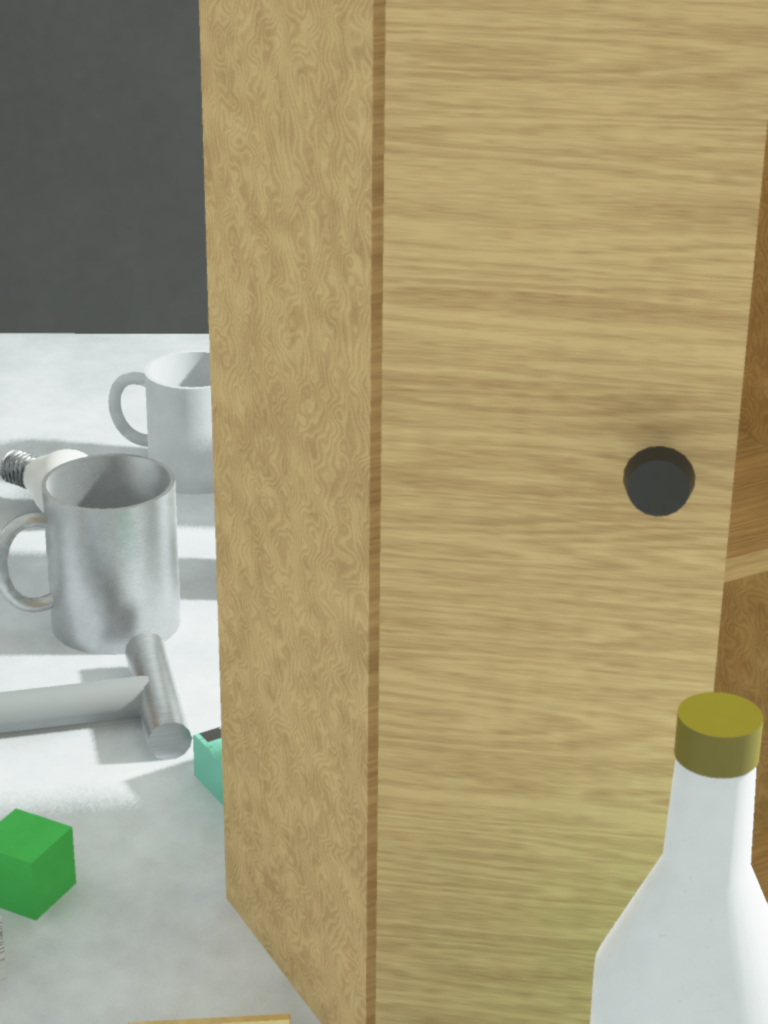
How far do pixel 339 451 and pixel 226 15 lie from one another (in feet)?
0.63

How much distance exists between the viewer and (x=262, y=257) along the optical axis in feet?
2.94

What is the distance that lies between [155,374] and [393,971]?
73.0cm

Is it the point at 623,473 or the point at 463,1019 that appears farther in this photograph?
the point at 463,1019

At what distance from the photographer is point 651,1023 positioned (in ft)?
2.46

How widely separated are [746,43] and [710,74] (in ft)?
0.06

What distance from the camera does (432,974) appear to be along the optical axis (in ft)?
3.09

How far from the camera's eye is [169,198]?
1.80 metres

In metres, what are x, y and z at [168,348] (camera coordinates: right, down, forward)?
(-0.191, -0.145, 1.828)

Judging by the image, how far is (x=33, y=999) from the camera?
41.02 inches

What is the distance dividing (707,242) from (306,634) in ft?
0.92

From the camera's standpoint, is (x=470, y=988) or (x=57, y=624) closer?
(x=470, y=988)

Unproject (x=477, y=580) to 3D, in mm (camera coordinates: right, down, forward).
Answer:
(39, 28, 848)

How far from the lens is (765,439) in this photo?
107.8 cm

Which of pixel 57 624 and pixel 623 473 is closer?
pixel 623 473

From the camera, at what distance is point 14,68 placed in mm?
1749

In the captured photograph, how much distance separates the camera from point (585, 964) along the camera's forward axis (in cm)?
92.6
